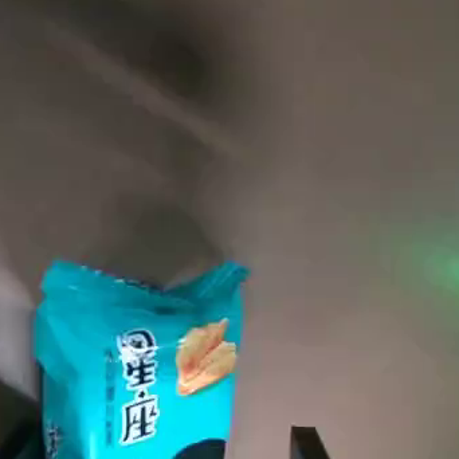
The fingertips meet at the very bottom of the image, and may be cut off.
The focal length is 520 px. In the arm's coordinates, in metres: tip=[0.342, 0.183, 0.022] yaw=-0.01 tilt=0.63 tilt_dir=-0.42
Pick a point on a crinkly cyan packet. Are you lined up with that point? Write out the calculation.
Crinkly cyan packet: pixel (140, 418)
Spot straight below the gripper: (170, 439)
Offset right in the image ≈ -0.015 m
Offset up in the image ≈ 0.022 m
Image right, in the arm's axes = (cos(yaw), sin(yaw)) = (cos(-0.01), sin(-0.01)) = (1.000, -0.010)
Image up, in the arm's axes = (-sin(yaw), cos(yaw)) = (0.010, 1.000)
Move = offset right × image right + offset up × image up = -0.015 × (1.000, -0.010) + 0.022 × (0.010, 1.000) = (-0.015, 0.022) m
Target = tip + move = (0.342, 0.183) + (-0.015, 0.022) = (0.327, 0.205) m
Distance to move = √((-0.015)² + 0.022²) = 0.027 m
Lined up (within 0.02 m)? 0.027 ≥ 0.02, so no
